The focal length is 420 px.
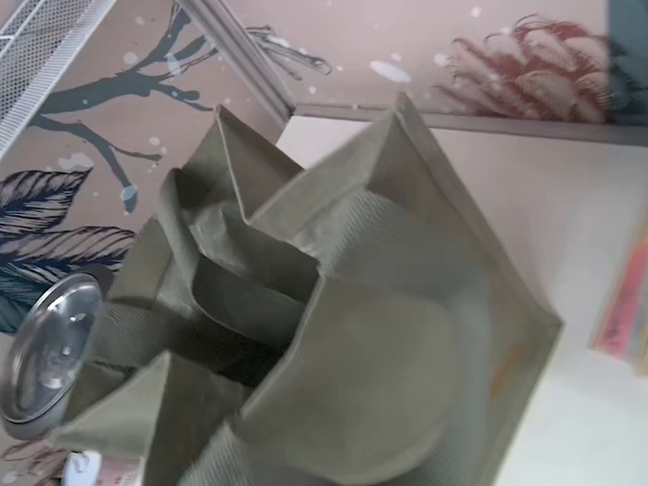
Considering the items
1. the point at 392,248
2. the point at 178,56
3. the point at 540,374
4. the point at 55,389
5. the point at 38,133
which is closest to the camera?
the point at 392,248

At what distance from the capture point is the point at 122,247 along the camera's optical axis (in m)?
0.70

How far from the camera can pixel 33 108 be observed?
0.50m

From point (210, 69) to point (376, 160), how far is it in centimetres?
61.8

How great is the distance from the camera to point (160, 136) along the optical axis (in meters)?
0.71

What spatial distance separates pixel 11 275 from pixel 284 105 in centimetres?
50.6

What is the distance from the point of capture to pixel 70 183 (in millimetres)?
635

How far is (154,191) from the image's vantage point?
2.351 ft

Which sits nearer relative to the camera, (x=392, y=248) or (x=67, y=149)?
(x=392, y=248)

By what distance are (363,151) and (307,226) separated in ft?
0.17

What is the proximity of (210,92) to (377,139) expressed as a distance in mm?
612

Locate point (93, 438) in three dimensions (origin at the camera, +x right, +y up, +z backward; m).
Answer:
(-0.148, -0.118, -0.273)

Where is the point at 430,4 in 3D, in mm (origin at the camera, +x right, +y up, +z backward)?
(122, 248, -493)

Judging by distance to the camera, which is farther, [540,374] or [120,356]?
[540,374]

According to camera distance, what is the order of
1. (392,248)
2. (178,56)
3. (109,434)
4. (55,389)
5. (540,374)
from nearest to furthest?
(392,248) < (109,434) < (540,374) < (55,389) < (178,56)

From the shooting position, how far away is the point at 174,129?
2.352ft

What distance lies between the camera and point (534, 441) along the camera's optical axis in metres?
0.36

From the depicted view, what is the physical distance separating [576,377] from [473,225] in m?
0.21

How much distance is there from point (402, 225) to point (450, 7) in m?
0.39

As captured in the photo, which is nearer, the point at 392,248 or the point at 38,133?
the point at 392,248

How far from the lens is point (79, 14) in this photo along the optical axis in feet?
1.73

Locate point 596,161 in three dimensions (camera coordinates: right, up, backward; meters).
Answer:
(0.288, 0.079, -0.442)

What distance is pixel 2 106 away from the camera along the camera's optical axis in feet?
1.66
